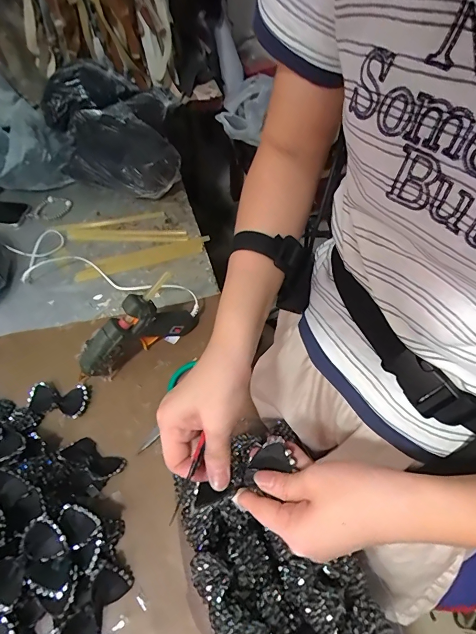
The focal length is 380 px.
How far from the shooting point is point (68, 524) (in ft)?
1.594

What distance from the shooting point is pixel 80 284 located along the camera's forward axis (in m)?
0.802

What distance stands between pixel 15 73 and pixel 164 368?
975 mm

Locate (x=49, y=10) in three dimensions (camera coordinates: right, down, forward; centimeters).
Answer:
(-45.2, -73.6, 92.1)

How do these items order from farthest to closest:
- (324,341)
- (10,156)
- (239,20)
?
1. (239,20)
2. (10,156)
3. (324,341)

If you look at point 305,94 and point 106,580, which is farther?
point 106,580

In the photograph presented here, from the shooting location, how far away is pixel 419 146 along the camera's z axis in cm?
21.9

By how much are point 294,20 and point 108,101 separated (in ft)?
2.641

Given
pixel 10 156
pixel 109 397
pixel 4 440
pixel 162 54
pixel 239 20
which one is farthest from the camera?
pixel 239 20

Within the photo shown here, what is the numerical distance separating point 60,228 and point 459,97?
2.808ft

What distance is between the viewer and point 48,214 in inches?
35.42

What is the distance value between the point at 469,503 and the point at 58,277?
0.804m

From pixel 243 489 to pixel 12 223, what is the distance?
2.801 ft

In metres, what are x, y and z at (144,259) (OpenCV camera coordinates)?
(-0.202, -0.125, 0.831)

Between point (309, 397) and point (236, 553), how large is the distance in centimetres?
20.7

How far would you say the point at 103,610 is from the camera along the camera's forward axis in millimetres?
469

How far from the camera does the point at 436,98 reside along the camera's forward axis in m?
0.201

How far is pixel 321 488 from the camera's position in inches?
10.44

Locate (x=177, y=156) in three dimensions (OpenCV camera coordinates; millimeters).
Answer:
(-141, -372, 892)

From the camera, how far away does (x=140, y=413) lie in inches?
24.30

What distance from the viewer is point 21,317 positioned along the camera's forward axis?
0.731m

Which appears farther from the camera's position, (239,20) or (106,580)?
(239,20)

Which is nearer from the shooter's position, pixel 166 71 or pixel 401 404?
pixel 401 404
